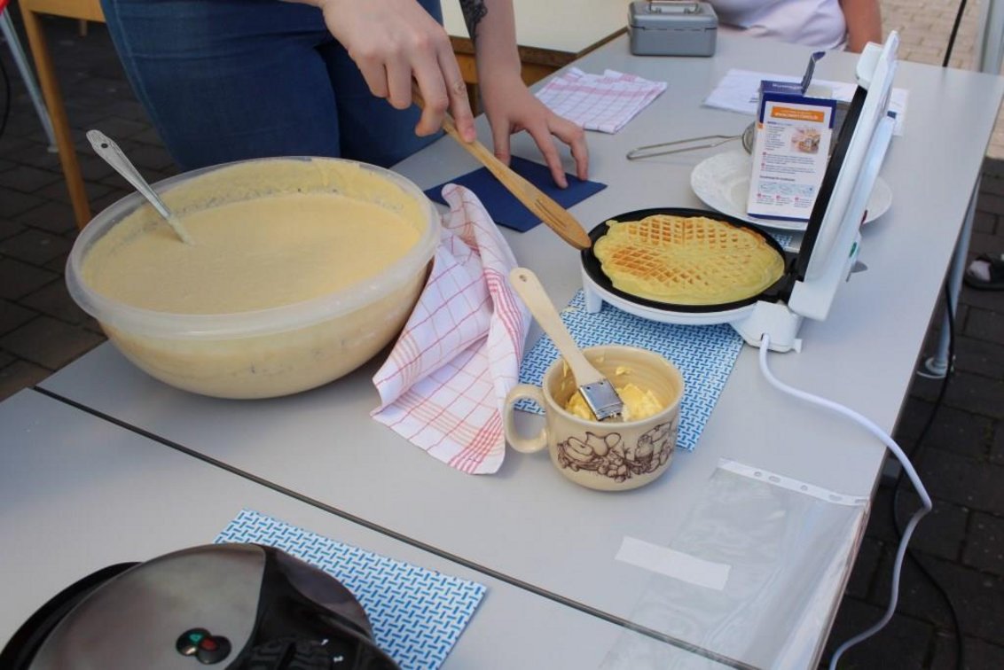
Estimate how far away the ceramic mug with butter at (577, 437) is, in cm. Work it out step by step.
Opposite edges: (503, 418), (679, 418)
Real size ≈ 14.9 cm
Size in the image = 679 - 503 = 176 px
Focal length ≈ 830 px
Depth = focal length × real size / size in the image = 830 × 14.9 / 176 = 70.3 cm
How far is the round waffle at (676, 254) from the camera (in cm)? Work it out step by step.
Opposite edges: (592, 253), (785, 265)
Real size ≈ 21.8 cm
Size in the image = √((785 - 592)² + (265 - 253)²) = 193 px
Depth = focal length × real size / size in the image = 830 × 21.8 / 193 = 93.8 cm
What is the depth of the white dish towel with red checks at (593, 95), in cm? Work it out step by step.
Opposite edges: (536, 95), (666, 84)
Real size ≈ 24.6 cm
Size in the image = √((666 - 536)² + (95 - 84)²) = 130 px
Depth = focal length × real size / size in the image = 830 × 24.6 / 130 = 157.1 cm
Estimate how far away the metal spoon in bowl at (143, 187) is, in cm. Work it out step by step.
Opposite edges: (87, 131), (190, 238)
Real size ≈ 15.3 cm
Size in the image = √((190 - 87)² + (238 - 131)²) = 149 px
Depth = focal length × real size / size in the image = 830 × 15.3 / 149 = 85.2 cm
